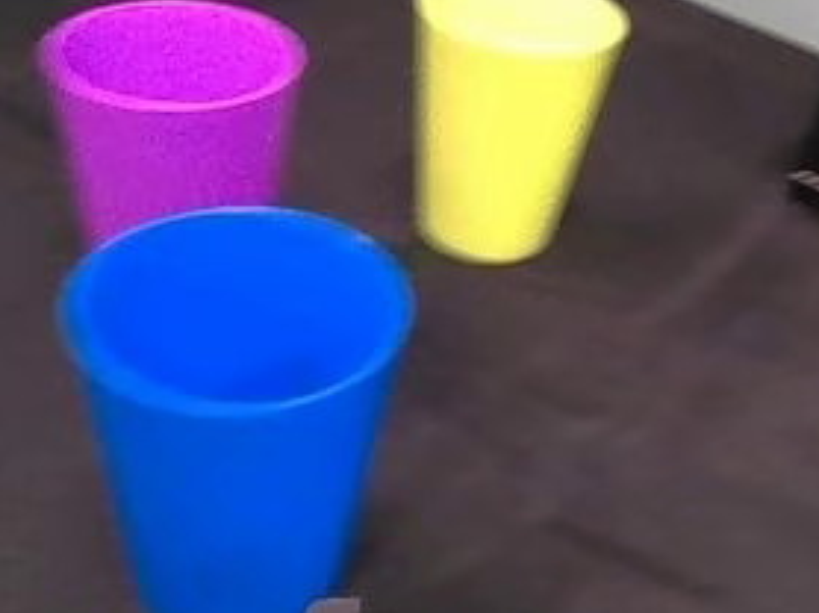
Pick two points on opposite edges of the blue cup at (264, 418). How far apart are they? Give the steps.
Real size ≈ 5.6 cm
Edges: (106, 465), (391, 382)
Size in the image = √((391 - 106)² + (465 - 382)²) = 297 px
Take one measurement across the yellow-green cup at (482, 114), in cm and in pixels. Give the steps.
Real size ≈ 5.5 cm
Edges: (419, 114), (596, 114)
Size in the image = 596 - 419 = 177 px
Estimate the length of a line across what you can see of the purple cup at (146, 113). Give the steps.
Real size ≈ 6.2 cm
Edges: (60, 133), (299, 80)
Size in the image = √((299 - 60)² + (133 - 80)²) = 245 px
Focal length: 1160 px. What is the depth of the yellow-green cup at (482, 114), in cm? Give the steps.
Distance = focal length · real size / size in the image = 1160 · 5.5 / 177 = 36.0 cm
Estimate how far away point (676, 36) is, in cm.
57.5
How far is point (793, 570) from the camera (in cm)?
30.1
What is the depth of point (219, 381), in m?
0.27
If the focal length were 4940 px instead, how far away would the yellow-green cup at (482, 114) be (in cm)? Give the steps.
Distance = focal length · real size / size in the image = 4940 · 5.5 / 177 = 153.5 cm
